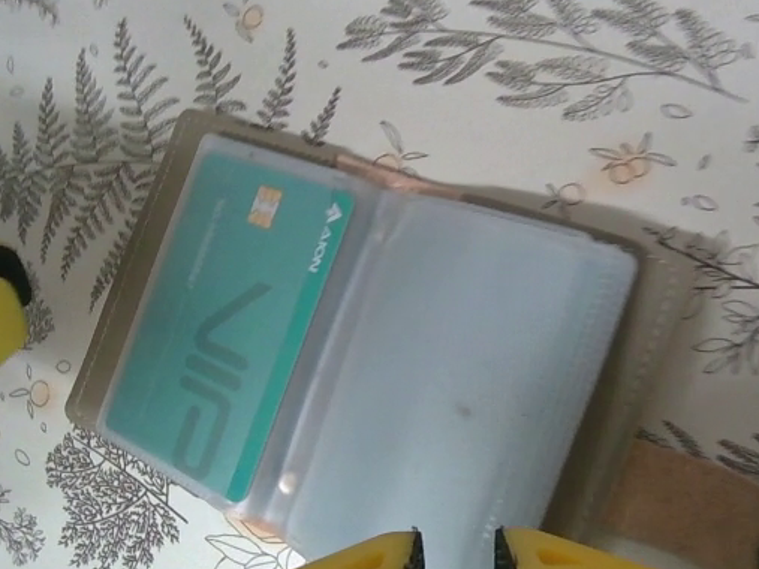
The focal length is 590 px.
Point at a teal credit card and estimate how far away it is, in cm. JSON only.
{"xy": [225, 318], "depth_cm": 15.9}
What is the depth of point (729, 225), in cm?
13.2
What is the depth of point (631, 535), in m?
0.130
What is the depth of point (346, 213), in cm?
15.0
